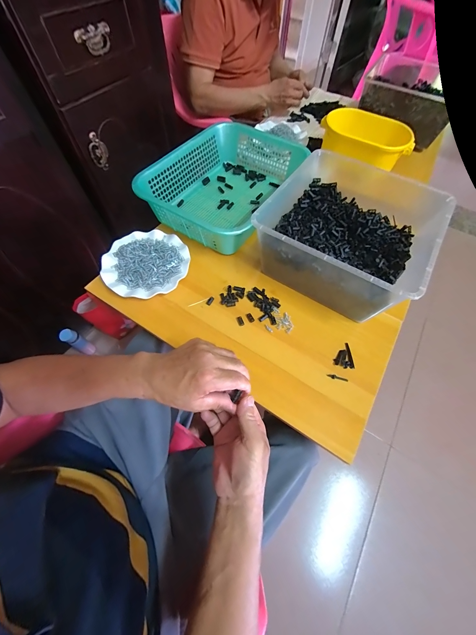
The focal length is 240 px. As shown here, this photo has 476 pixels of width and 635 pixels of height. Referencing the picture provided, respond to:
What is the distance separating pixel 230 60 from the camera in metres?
0.849

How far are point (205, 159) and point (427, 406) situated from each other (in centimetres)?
142.3

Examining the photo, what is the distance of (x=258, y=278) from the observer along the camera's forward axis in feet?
1.752

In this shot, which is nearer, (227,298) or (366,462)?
(227,298)

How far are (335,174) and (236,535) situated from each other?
34.30 inches

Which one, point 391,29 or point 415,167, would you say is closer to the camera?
point 415,167

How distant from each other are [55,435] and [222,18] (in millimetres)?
1183

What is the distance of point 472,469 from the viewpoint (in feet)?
3.142

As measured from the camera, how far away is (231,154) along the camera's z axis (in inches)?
29.53

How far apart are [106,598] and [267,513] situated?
0.781 feet

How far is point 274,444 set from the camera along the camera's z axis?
450 mm

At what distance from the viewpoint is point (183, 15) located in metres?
0.786

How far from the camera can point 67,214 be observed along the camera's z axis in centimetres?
68.1

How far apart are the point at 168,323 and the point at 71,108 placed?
55.4 centimetres

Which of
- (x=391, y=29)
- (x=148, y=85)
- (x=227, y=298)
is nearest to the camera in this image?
(x=227, y=298)

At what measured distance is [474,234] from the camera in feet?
4.453

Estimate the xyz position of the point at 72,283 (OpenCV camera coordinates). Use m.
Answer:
(-0.549, -0.112, 0.811)

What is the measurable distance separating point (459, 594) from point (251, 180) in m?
1.806

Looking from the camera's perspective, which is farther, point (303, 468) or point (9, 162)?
point (9, 162)

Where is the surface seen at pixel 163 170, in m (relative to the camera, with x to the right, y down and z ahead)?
(-0.181, -0.356, 0.593)

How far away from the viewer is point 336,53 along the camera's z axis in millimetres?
1866

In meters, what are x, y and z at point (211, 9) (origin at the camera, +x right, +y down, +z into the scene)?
(-0.078, -0.899, 0.715)

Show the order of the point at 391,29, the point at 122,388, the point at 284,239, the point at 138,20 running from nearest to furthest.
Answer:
the point at 122,388
the point at 284,239
the point at 138,20
the point at 391,29
